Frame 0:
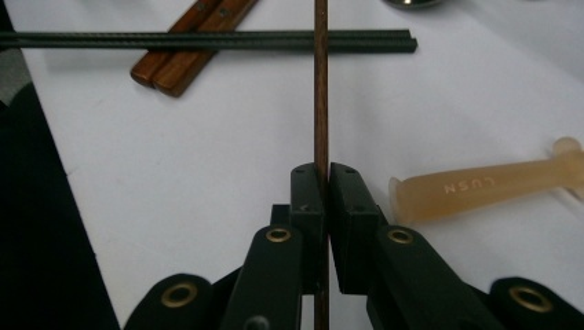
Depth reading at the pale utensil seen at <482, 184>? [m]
Approx. 0.113 m
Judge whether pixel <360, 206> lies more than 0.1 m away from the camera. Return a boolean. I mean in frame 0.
False
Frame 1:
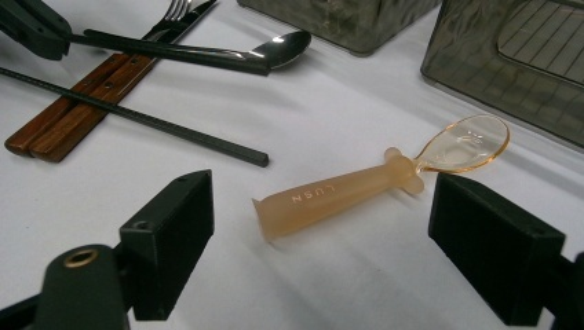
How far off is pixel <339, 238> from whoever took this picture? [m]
Approx. 0.132 m
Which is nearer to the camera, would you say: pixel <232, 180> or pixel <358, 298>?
Pixel <358, 298>
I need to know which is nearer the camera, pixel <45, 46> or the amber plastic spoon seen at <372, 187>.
The amber plastic spoon seen at <372, 187>
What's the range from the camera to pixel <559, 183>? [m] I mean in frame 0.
Approx. 0.118 m
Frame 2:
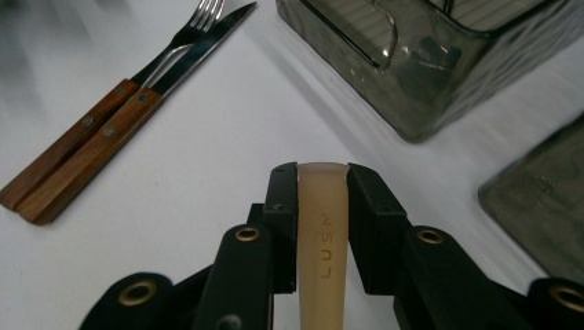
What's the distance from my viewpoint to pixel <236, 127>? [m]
Approx. 0.182 m
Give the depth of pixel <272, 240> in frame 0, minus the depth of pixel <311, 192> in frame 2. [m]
-0.022 m
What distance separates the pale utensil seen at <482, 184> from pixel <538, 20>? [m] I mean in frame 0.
Approx. 0.113 m
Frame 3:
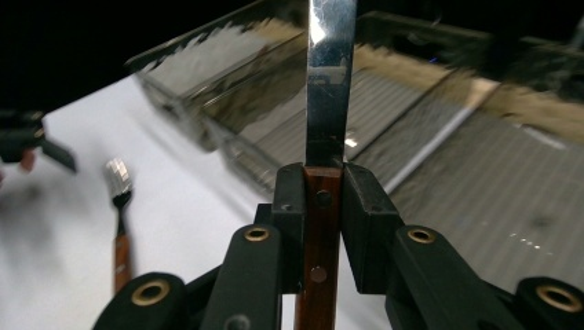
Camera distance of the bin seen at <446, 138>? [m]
Approx. 0.212 m
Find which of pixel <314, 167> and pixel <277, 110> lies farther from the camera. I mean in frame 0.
Pixel <277, 110>
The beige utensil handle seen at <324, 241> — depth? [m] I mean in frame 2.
Approx. 0.085 m
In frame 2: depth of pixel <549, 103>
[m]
Approx. 0.179 m
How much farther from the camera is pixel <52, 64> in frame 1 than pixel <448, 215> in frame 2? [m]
0.086 m
